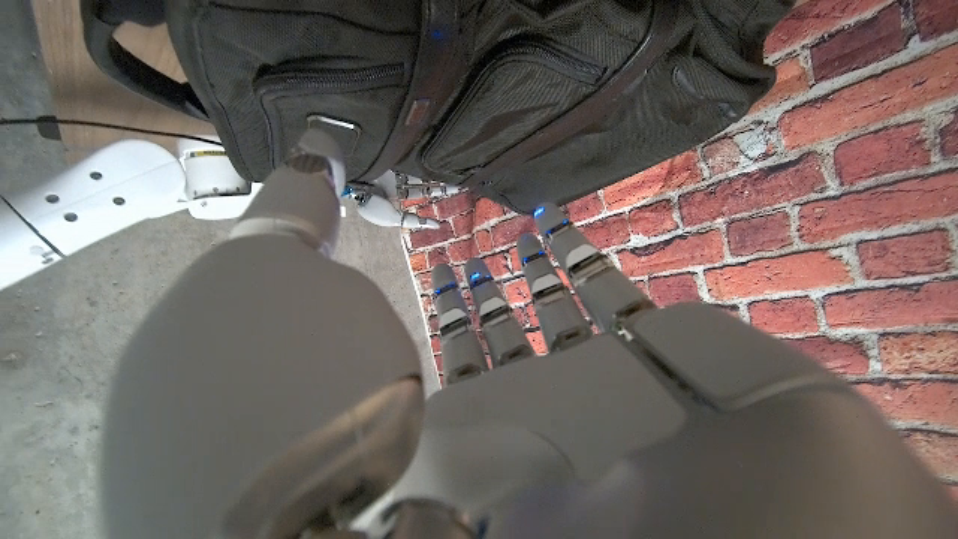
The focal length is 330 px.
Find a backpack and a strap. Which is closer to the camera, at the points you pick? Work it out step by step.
Backpack: pixel (520, 99), depth ≈ 25.5 cm
Strap: pixel (440, 59), depth ≈ 17.3 cm
Compare the depths: 17.3 < 25.5
Answer: strap
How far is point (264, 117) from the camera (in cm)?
21.3
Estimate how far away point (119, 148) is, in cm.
37.6
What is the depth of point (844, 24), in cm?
46.4
